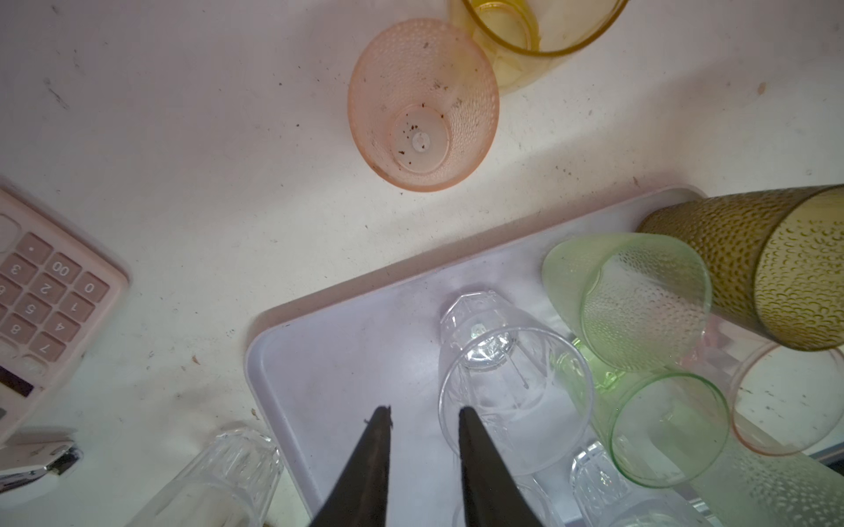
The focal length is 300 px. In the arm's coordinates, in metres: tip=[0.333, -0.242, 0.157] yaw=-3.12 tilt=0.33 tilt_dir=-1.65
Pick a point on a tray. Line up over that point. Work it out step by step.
Tray: at (353, 357)
Spot straight below the gripper: (414, 302)
Error right in the image ≈ -0.051 m
Error up in the image ≈ -0.044 m
Image right, in the arm's axes = (cos(yaw), sin(yaw)) = (cos(-3.12), sin(-3.12)) = (-1.000, -0.022)
Image up, in the arm's axes = (-sin(yaw), cos(yaw)) = (0.022, -1.000)
Move = error right × image right + error up × image up = -0.051 × (-1.000, -0.022) + (-0.044) × (0.022, -1.000) = (0.050, 0.045) m
Target = tip + move = (0.333, -0.242) + (0.050, 0.045) = (0.383, -0.197) m
Distance to move = √(0.050² + 0.045²) = 0.067 m
Lined up already (within 0.02 m)? 0.067 ≥ 0.02, so no
